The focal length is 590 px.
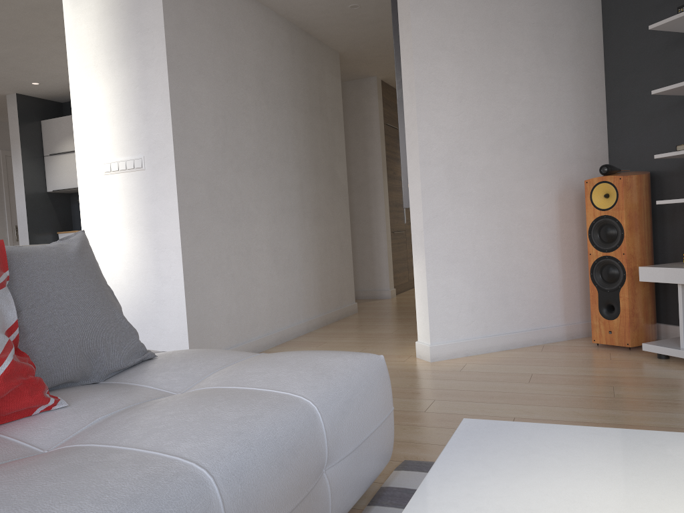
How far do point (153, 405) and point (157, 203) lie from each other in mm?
2288

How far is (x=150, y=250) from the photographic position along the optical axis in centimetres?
348

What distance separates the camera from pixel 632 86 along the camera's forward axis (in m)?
3.72

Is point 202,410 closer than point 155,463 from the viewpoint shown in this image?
No

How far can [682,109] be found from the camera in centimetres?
342

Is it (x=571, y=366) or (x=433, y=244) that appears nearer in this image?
(x=571, y=366)

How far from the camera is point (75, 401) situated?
1399 millimetres

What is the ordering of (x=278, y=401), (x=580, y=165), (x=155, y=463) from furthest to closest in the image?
(x=580, y=165) > (x=278, y=401) > (x=155, y=463)

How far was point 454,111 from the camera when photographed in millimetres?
3506

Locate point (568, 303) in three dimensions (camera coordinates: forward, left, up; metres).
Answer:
(3.84, -1.47, -0.31)

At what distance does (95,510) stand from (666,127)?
3702mm

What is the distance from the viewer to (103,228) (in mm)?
3605

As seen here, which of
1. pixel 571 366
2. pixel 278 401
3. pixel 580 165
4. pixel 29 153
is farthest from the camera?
pixel 29 153

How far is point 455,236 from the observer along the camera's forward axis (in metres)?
3.52

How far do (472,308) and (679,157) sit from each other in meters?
1.42

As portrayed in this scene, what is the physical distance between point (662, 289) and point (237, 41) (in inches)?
125

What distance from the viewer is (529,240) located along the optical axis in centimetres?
372

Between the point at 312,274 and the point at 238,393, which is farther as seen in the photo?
the point at 312,274

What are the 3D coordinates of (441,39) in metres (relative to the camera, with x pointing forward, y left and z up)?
(3.47, -0.58, 1.27)

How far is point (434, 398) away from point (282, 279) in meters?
1.99

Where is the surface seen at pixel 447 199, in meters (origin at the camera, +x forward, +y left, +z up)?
(3.50, -0.62, 0.34)

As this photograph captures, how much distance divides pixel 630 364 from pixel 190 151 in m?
2.72

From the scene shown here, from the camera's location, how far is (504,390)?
279 cm
